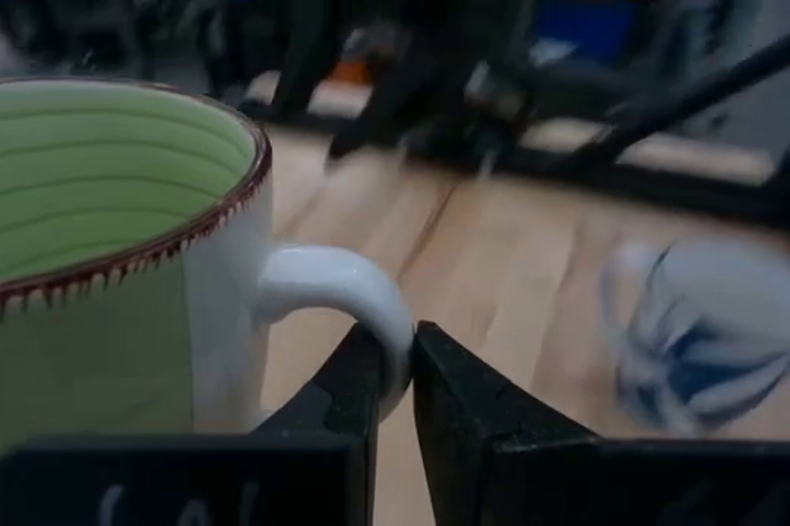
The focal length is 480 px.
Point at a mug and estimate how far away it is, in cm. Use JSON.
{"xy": [723, 330], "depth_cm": 24.2}
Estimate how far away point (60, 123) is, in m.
0.11
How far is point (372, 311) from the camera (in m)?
0.09
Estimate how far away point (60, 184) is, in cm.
11.9
